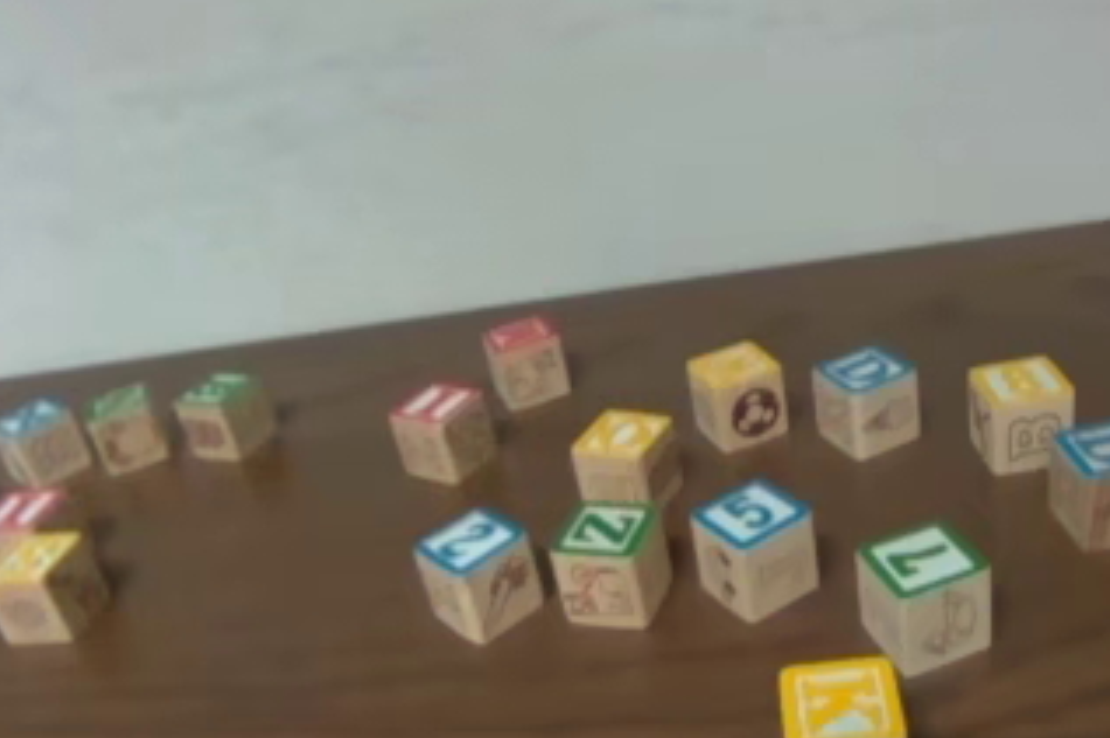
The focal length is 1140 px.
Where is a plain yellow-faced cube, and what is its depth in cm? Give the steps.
Location: (737, 382)
Opposite edges: (730, 349), (746, 445)
Span in pixels = √((746 − 730)² + (445 − 349)²) = 97 px
Actual span ≈ 4.0 cm
Depth = focal length × actual span / span in pixels = 1140 × 4.0 / 97 = 47.0 cm
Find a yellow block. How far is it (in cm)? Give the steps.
Location: (838, 697)
Opposite edges: (782, 710), (897, 698)
Span in pixels = √((897 − 782)² + (710 − 698)²) = 116 px
Actual span ≈ 3.0 cm
Depth = focal length × actual span / span in pixels = 1140 × 3.0 / 116 = 29.5 cm
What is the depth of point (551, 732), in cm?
34.8
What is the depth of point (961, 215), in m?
0.606
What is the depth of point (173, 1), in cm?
56.0
